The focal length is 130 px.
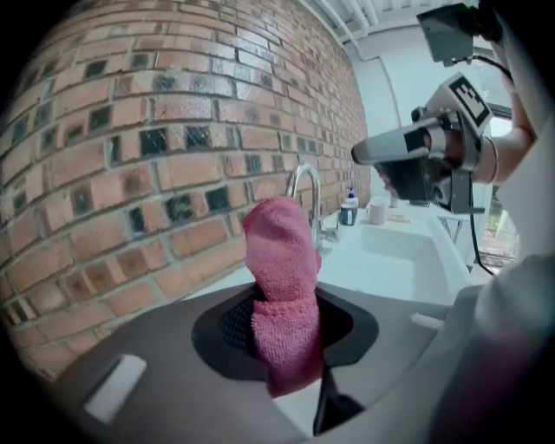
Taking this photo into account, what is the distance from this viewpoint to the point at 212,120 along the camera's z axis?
20.5 centimetres

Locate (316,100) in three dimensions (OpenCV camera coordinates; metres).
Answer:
(0.160, -0.505, 0.425)

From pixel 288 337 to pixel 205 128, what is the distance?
1.042ft

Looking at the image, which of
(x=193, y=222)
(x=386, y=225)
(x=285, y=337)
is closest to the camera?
(x=285, y=337)

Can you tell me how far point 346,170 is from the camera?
0.699 meters

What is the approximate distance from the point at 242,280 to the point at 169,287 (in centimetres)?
15.2

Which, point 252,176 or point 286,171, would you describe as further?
point 286,171

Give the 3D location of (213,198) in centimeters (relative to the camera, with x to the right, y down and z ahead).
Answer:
(-12.7, -4.3, 24.0)

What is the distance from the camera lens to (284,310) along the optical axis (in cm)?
6.9

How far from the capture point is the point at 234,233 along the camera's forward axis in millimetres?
283

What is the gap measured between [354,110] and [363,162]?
3.719ft

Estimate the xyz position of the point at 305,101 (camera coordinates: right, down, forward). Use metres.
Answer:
(0.099, -0.435, 0.381)

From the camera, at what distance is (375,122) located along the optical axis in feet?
3.240

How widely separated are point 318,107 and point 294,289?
0.649 meters

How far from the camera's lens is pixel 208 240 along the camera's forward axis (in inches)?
9.55

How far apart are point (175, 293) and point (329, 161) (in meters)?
0.682

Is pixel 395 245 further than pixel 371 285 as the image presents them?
Yes

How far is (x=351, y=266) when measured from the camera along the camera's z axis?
0.382 metres

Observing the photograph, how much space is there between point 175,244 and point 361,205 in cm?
123.8

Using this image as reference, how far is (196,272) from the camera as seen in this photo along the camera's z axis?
23.0cm

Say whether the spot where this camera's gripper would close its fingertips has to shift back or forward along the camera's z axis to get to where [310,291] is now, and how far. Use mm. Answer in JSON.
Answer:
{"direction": "back", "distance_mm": 33}

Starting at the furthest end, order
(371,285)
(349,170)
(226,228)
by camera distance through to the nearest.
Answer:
(349,170) > (371,285) > (226,228)

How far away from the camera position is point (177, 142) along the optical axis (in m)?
0.173

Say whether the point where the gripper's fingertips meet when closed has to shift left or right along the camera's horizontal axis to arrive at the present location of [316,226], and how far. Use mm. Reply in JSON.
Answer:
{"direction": "right", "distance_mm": 104}

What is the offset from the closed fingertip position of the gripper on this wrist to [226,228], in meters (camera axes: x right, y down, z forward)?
(-0.119, -0.035, 0.158)

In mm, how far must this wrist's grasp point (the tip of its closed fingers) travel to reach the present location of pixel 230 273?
225

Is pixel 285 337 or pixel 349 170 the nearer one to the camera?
pixel 285 337
